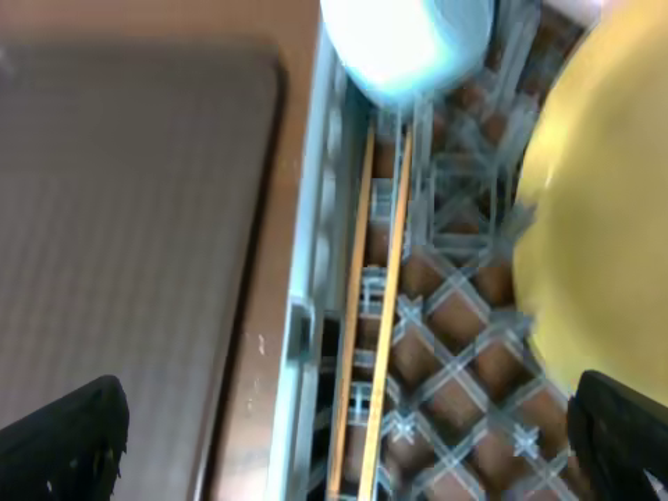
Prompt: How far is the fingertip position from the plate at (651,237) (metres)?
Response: 0.18 m

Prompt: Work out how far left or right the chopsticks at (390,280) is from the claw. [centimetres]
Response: Right by 3 cm

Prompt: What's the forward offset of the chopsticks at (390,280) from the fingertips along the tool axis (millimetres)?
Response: 188 mm

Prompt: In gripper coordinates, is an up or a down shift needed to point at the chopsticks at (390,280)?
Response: Down

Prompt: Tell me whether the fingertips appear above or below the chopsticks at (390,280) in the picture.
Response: Below

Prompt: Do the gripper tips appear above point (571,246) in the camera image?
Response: No

